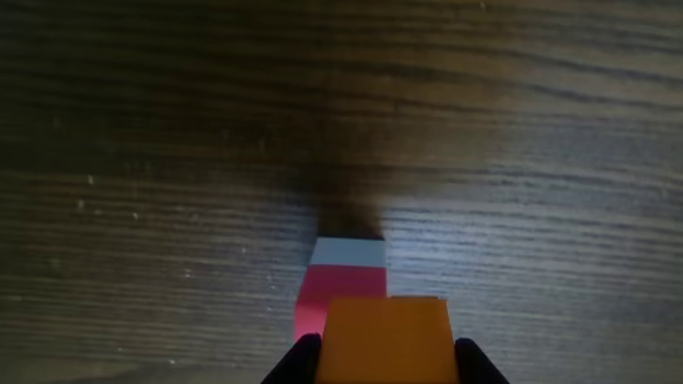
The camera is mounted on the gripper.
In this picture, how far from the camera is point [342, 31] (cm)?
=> Looks like 15.8 centimetres.
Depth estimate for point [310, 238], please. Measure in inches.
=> Estimated at 7.1 inches.
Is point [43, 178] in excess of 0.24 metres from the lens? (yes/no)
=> no
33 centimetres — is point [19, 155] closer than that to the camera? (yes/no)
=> yes
